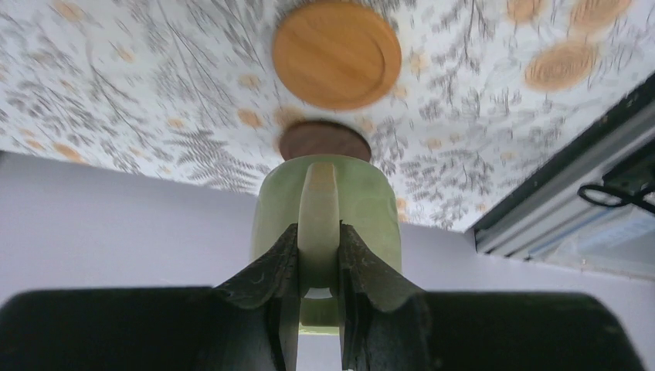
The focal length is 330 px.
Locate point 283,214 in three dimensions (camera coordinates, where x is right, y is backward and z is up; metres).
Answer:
(-0.022, -0.159, -0.012)

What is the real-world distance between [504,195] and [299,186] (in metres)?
0.279

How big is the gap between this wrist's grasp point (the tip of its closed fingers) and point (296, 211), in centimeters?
1.6

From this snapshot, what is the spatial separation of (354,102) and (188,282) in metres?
0.317

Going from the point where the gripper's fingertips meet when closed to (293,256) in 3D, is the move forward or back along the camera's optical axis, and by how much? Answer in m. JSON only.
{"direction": "back", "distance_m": 0.051}

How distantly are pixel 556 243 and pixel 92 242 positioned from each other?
1.987ft

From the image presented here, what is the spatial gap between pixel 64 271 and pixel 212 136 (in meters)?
0.276

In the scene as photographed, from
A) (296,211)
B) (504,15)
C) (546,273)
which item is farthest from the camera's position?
(546,273)

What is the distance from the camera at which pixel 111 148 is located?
383mm

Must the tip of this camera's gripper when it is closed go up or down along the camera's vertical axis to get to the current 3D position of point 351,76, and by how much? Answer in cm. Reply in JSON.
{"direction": "up", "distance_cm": 10.0}

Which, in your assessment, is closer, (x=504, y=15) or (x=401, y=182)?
(x=504, y=15)

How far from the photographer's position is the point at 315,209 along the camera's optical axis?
119 millimetres

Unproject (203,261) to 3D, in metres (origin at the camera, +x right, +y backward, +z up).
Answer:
(-0.165, -0.436, -0.095)

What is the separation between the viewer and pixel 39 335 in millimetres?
31

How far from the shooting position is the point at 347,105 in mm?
262

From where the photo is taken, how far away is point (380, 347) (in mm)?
52

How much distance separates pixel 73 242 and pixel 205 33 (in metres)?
0.365

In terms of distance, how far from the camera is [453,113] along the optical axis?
0.263 metres

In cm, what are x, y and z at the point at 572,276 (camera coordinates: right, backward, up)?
(35.9, -48.4, -12.9)

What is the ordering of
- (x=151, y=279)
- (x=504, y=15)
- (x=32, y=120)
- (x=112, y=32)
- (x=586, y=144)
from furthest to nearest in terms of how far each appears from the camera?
(x=151, y=279)
(x=32, y=120)
(x=586, y=144)
(x=112, y=32)
(x=504, y=15)

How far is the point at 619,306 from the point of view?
0.469 m

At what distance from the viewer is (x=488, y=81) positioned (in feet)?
0.762

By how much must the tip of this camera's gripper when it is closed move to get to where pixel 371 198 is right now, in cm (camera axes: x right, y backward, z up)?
(2.3, -1.7, 1.4)

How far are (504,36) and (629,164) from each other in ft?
0.596

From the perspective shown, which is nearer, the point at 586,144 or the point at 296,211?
the point at 296,211

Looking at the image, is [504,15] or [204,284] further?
[204,284]

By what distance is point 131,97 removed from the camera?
0.302 m
